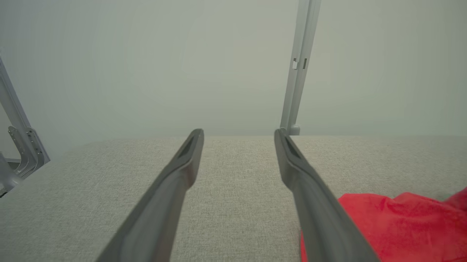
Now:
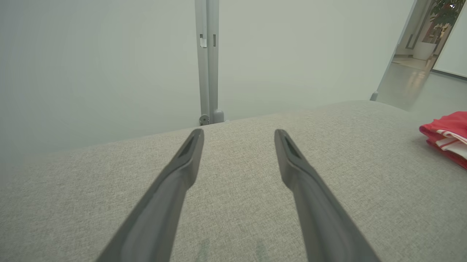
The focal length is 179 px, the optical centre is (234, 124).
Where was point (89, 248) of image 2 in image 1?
[236, 197]
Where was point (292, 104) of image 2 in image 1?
[373, 131]
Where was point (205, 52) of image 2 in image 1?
[295, 73]
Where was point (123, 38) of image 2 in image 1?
[234, 59]
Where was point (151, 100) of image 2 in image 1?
[242, 109]
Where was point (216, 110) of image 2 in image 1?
[293, 125]
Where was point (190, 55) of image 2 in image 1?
[282, 75]
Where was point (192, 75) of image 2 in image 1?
[279, 91]
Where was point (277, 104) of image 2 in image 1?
[357, 129]
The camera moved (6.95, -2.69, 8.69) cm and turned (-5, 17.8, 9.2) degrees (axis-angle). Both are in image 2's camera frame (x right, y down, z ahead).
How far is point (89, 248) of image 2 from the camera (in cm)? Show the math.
Match in image 1: (236, 197)
Lens distortion: too large to triangulate
Depth by eye ≈ 14.5 cm
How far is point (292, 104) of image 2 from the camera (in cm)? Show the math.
Match in image 1: (373, 131)
Lens distortion: small
Without the rotation = (373, 131) rotated by (5, -17.8, -9.2) degrees = (298, 101)
Parallax in x = 298 - 292 = 6 px, too small to triangulate
Depth by eye ≈ 81.6 cm
